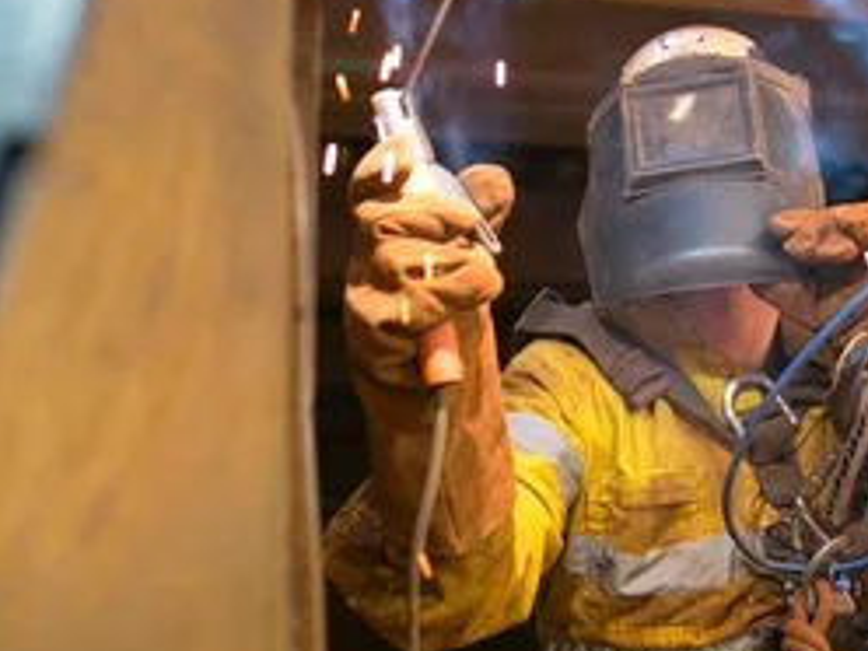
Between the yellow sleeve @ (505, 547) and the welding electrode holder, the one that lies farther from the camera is the yellow sleeve.
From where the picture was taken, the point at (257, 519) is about 1.10 m away.
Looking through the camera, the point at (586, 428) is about 2.11 m away.
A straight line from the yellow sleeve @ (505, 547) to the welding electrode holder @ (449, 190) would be 0.40 m long.
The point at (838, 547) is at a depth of 2.00 m.
